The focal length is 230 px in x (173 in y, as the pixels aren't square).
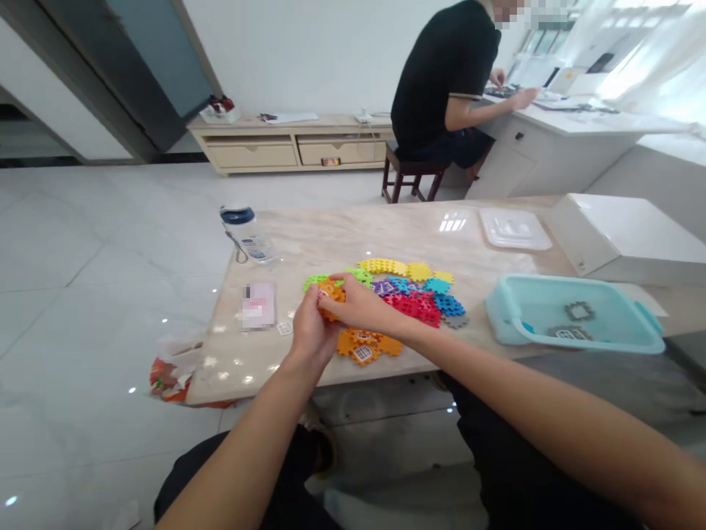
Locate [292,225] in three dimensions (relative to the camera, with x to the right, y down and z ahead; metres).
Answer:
(-0.198, -0.174, 0.774)

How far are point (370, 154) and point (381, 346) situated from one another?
1908mm

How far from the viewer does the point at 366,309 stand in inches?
12.26

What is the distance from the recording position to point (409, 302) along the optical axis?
52.5 cm

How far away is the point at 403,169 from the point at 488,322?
3.328 ft

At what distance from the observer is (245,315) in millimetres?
546

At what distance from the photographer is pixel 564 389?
0.700ft

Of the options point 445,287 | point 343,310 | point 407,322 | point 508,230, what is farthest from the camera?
point 508,230

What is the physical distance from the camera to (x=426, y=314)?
51.4cm

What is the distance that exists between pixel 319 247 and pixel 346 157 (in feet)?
4.971

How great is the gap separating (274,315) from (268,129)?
162.8cm

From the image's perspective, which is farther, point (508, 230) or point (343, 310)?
point (508, 230)

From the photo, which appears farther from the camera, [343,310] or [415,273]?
[415,273]

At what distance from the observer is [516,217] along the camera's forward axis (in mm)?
792

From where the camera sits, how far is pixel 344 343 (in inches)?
19.02

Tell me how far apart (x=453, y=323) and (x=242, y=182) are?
79.50 inches

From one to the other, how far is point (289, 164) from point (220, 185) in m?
0.591

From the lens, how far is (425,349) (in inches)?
10.75

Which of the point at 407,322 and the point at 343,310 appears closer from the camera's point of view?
the point at 407,322

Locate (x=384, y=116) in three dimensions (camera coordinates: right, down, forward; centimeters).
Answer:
(21.7, -135.0, 155.7)

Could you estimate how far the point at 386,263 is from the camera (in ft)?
2.058

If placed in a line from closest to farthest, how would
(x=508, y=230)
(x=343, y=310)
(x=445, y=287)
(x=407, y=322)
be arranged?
(x=407, y=322)
(x=343, y=310)
(x=445, y=287)
(x=508, y=230)

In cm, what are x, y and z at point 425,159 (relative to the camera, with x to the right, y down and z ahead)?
(34.4, -65.6, 106.2)
